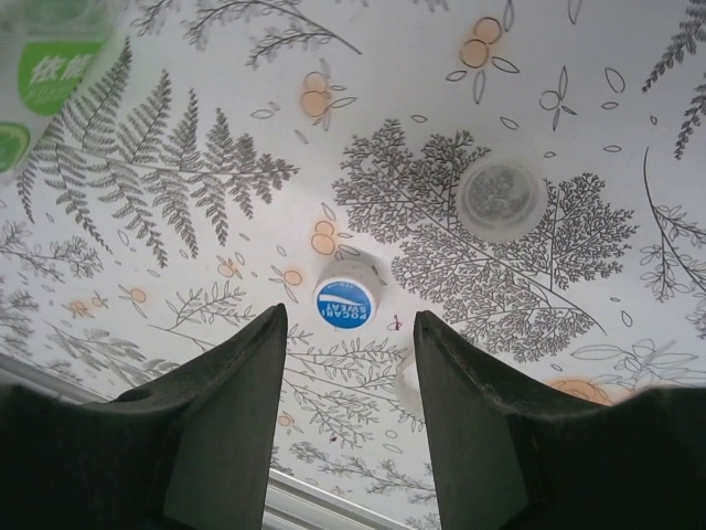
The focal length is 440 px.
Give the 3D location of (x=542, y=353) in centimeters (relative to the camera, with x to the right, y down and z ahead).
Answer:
(8.7, 4.2, 20.1)

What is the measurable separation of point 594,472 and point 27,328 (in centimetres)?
30.8

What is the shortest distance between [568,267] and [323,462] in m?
0.180

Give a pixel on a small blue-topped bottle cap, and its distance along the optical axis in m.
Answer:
(346, 301), 0.190 m

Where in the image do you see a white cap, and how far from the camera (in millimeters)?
(500, 199), 172 millimeters

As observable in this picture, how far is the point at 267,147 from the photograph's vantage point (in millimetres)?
180

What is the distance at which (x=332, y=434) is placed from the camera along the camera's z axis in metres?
0.250

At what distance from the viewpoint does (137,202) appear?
204 mm

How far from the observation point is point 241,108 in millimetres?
175

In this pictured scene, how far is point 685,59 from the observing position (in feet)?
0.462

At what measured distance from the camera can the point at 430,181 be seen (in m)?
0.174

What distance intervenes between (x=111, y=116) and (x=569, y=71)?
0.183 metres

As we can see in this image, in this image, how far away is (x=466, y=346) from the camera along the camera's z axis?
108mm

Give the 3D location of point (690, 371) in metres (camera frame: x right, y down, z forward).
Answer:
(0.149, 0.048, 0.191)

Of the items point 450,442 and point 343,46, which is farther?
point 343,46

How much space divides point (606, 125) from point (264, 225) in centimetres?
14.2

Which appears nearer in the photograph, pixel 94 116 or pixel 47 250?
pixel 94 116

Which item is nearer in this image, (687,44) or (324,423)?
(687,44)

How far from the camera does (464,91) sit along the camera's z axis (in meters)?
0.157
